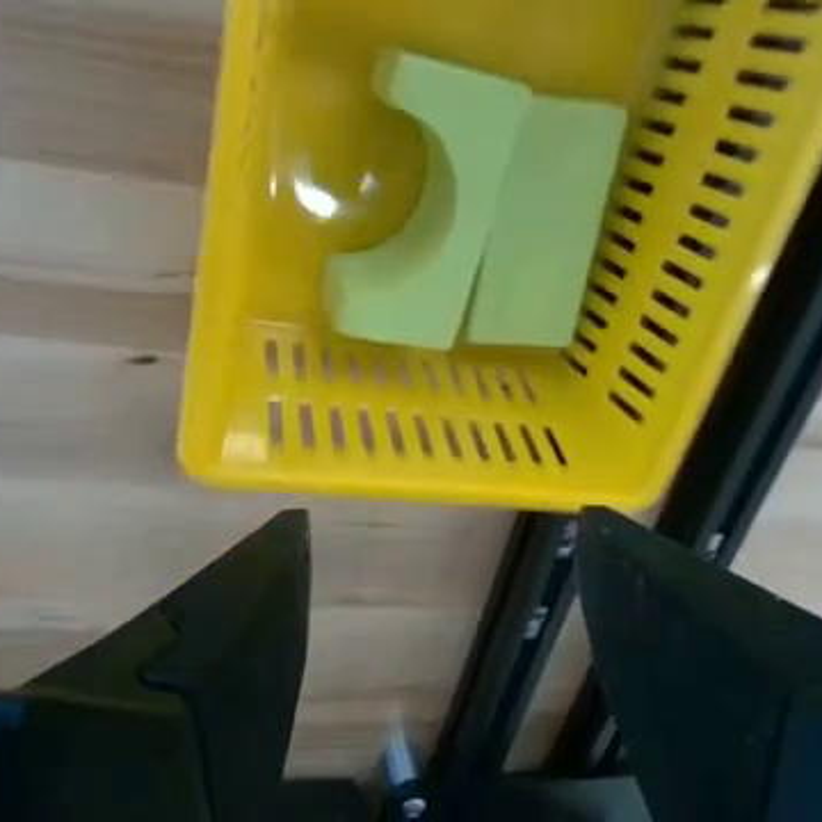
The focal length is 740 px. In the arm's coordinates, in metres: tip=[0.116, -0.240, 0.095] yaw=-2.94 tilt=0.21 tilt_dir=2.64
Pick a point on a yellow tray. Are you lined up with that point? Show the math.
Yellow tray: pixel (391, 423)
Spot straight below the gripper: (376, 344)
Gap right in the image ≈ 0.003 m
Gap up in the image ≈ -0.017 m
Image right, in the arm's axes = (cos(yaw), sin(yaw)) = (cos(-2.94), sin(-2.94)) = (-0.980, -0.200)
Image up, in the arm's axes = (-sin(yaw), cos(yaw)) = (0.200, -0.980)
Move = gap right × image right + gap up × image up = 0.003 × (-0.980, -0.200) + (-0.017) × (0.200, -0.980) = (-0.006, 0.016) m
Target = tip + move = (0.116, -0.240) + (-0.006, 0.016) = (0.110, -0.224) m
Length of the move = √((-0.006)² + 0.016²) = 0.017 m
Lined up (within 0.02 m)? 0.017 < 0.02, so yes
